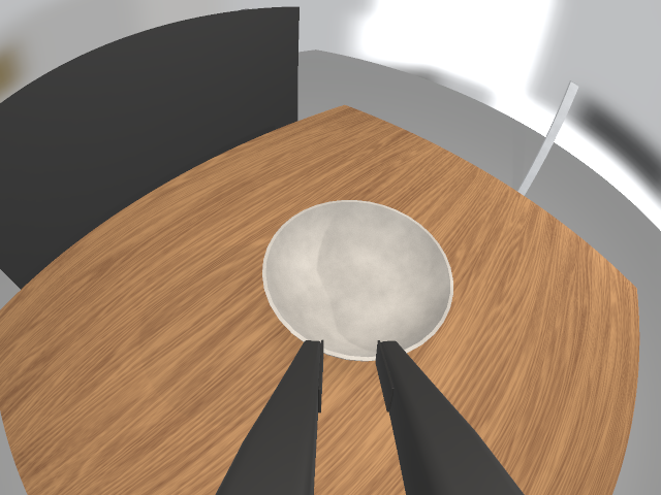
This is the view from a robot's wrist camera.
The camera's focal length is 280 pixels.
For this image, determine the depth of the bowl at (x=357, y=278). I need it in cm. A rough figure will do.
28 cm from the camera.
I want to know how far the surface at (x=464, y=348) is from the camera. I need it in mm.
Maybe 242 mm.
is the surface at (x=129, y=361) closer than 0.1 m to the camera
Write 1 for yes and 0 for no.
0
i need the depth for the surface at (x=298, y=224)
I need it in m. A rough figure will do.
0.27 m or so.
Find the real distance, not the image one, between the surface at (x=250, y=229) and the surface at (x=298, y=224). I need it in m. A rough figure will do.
My estimate is 0.08 m.
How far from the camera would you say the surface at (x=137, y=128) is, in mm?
Close to 421 mm.
